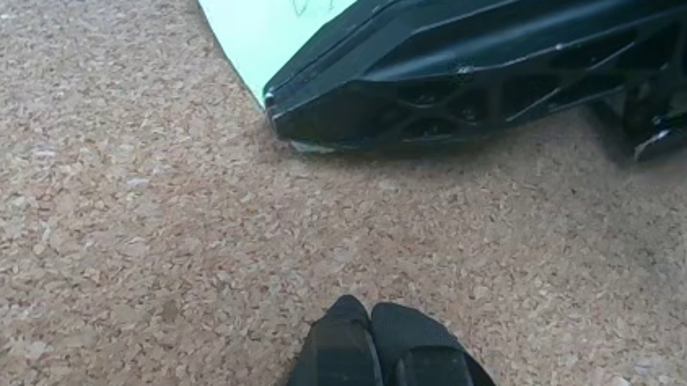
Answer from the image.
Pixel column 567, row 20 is 35 mm above the table.
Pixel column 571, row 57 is 30 mm above the table.
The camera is 88 mm above the table.
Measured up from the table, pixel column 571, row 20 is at 35 mm.
